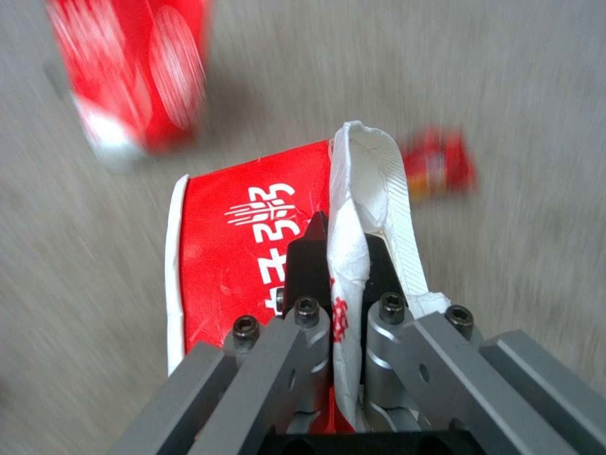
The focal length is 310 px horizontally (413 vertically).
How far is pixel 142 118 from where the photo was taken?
0.21m

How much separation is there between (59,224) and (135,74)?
99 mm

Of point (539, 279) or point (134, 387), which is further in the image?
point (539, 279)

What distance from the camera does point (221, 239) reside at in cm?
16.0

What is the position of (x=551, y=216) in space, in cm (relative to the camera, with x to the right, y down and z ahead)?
(22.5, -0.7, 27.5)

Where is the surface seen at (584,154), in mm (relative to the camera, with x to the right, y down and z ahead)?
(290, -56, 313)

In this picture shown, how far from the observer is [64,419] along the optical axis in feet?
0.54

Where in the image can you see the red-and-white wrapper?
[245,234]

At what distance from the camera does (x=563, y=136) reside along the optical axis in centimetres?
32.6

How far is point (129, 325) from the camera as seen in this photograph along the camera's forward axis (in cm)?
19.2

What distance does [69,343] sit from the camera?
0.18 m

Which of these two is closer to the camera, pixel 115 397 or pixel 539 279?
pixel 115 397

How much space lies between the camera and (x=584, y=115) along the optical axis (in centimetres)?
32.3

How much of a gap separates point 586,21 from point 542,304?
28.5cm

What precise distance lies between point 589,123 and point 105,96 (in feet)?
1.49

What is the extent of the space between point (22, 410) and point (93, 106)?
15.1cm

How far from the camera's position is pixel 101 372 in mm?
178
